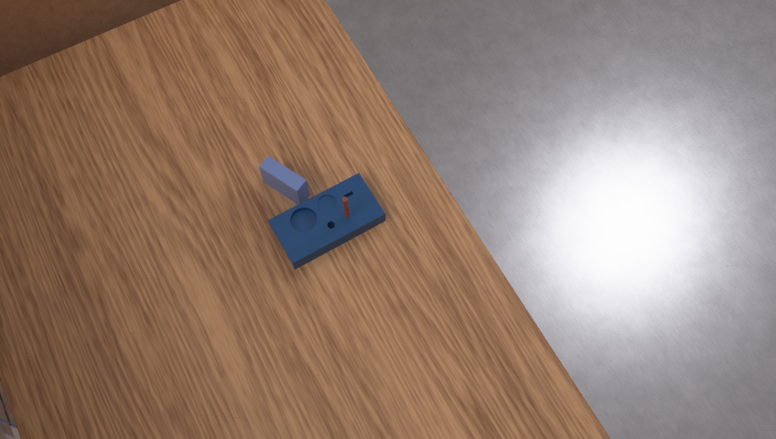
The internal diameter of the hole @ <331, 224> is 11 mm.
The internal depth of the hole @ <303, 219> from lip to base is 9 mm.
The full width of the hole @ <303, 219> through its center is 38 mm.
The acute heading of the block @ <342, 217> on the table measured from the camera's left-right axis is 30 deg.
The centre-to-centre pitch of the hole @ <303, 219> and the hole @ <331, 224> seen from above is 40 mm.
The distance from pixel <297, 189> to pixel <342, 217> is 74 mm.
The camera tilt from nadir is 25 deg.
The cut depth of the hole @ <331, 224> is 13 mm.
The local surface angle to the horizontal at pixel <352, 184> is 0 deg.
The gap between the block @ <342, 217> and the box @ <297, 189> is 6 mm.
